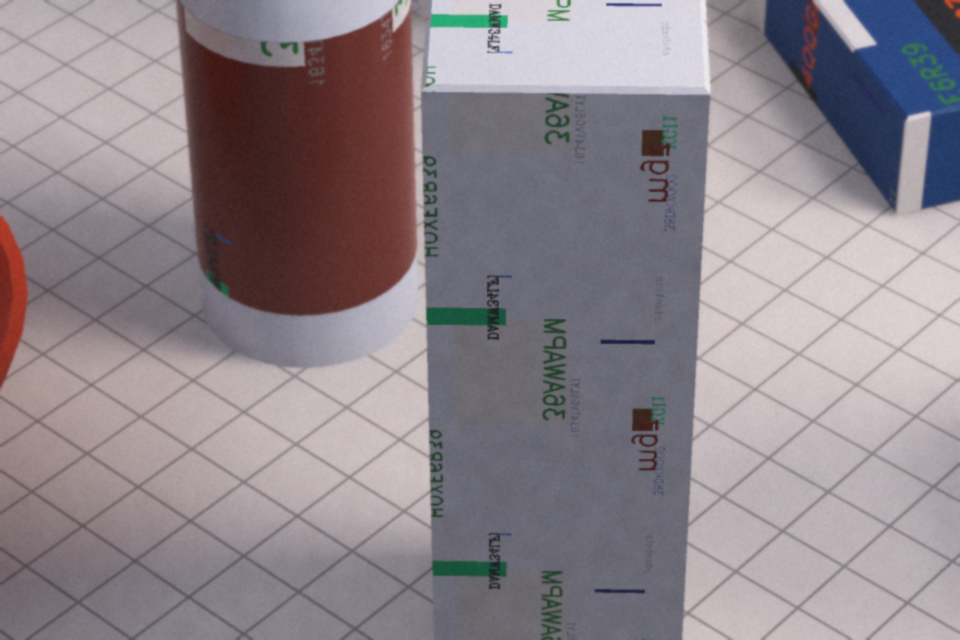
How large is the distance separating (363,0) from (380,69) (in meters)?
0.019

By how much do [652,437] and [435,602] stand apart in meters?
0.052

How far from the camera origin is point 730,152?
72.3cm

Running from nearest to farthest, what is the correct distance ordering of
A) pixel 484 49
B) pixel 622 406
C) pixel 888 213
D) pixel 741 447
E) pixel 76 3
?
pixel 484 49 < pixel 622 406 < pixel 741 447 < pixel 888 213 < pixel 76 3

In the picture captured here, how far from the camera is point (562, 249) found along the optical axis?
1.502 ft

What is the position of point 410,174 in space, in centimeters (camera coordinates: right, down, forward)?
(-1.5, -3.1, 65.2)

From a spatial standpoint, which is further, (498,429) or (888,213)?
(888,213)

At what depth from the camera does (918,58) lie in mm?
703

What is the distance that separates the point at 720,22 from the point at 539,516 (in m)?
0.296

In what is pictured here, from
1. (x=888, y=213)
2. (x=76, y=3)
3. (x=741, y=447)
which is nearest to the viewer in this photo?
(x=741, y=447)

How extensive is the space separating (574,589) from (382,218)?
0.529 feet

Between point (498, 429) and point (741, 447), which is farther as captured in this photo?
point (741, 447)

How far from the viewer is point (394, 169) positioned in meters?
0.642

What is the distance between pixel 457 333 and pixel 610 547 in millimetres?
52

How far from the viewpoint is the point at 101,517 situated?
628 millimetres

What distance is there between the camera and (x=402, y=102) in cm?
63.6

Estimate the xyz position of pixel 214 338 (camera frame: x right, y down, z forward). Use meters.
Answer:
(-0.059, 0.004, 0.672)

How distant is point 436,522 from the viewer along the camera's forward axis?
495 mm

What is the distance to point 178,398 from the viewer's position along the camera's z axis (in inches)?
25.84

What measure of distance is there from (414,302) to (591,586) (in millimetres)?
182

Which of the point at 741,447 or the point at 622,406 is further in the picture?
the point at 741,447

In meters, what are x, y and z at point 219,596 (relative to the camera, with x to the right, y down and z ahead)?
(-0.052, 0.056, 0.610)

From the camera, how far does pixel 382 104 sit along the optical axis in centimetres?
62.8
